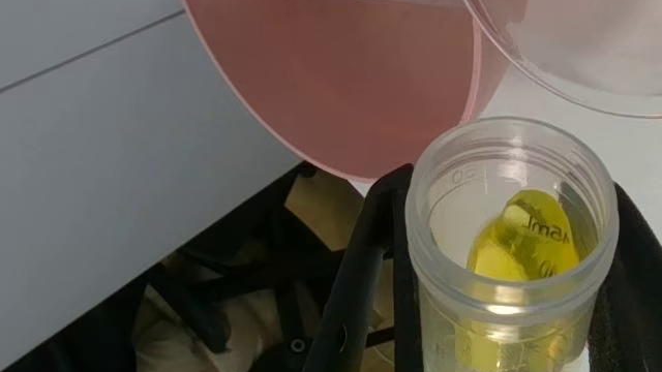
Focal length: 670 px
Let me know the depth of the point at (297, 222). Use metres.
1.223 m
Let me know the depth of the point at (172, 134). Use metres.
0.579 m
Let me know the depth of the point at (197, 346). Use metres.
1.091 m
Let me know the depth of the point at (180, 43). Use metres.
0.484 m
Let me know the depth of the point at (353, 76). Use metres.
0.298 m
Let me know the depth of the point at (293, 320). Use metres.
1.136 m
